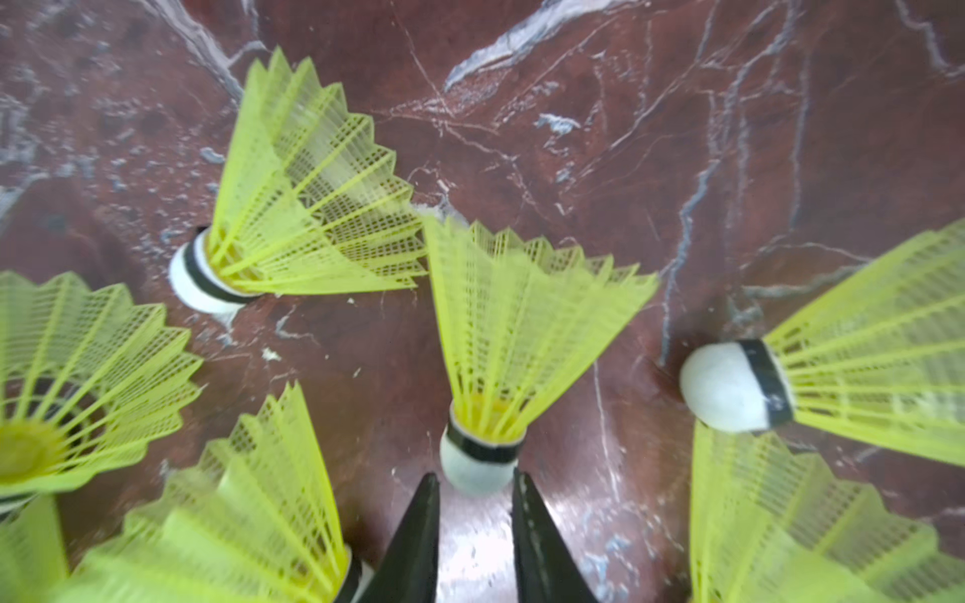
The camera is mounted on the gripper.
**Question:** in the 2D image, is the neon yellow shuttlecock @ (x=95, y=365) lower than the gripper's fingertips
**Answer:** No

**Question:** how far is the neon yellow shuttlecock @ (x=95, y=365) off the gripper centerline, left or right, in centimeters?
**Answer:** 14.1 left

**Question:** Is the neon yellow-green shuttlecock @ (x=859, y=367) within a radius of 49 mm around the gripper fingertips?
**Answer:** No

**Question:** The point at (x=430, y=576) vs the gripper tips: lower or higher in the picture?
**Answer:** Lower

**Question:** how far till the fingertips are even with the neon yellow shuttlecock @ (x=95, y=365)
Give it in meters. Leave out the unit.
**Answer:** 0.038

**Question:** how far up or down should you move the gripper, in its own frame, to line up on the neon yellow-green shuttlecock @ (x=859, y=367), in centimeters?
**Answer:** 3.2 up

